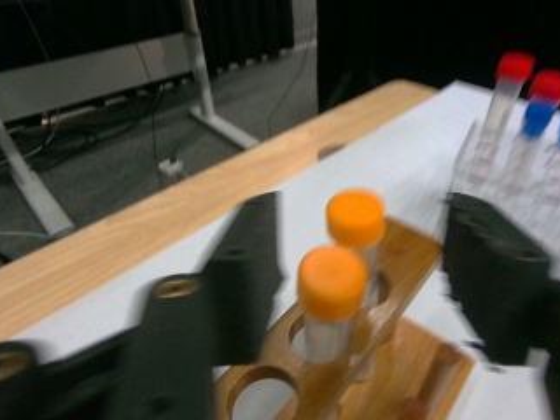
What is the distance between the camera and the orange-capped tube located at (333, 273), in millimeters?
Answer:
Approximately 111 mm.
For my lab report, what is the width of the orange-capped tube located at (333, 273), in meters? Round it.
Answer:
Around 0.02 m across.
